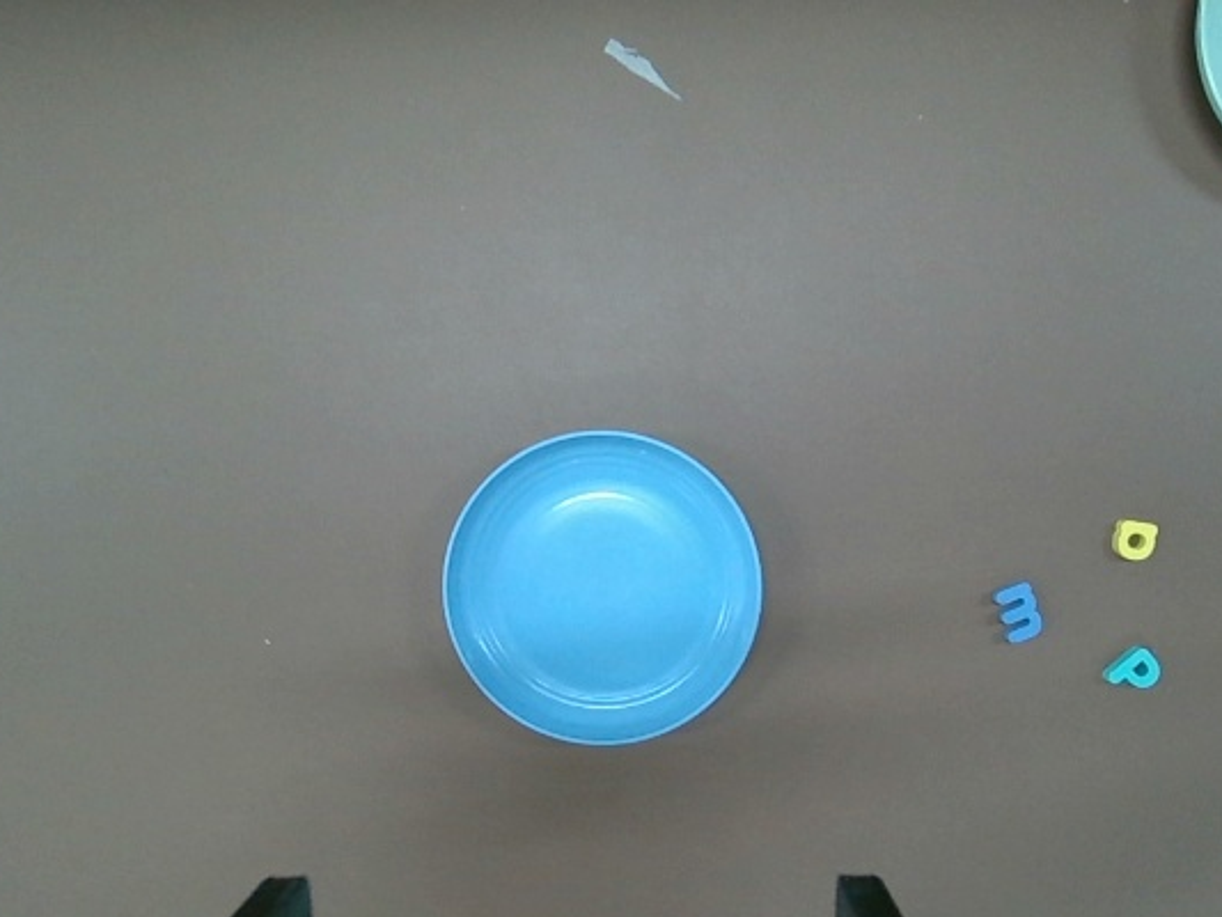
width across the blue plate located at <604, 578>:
19.6 centimeters.
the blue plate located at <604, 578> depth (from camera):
56.8 centimeters.
